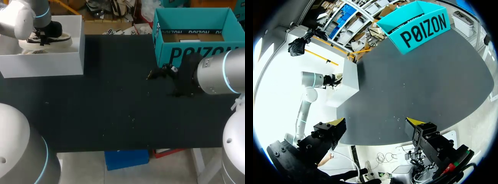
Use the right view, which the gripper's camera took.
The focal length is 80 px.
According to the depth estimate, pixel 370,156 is 118.8 centimetres from the camera.
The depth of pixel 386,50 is 50.1 centimetres.
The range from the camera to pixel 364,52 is 208.4 centimetres.
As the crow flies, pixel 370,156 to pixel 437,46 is 180.1 centimetres.
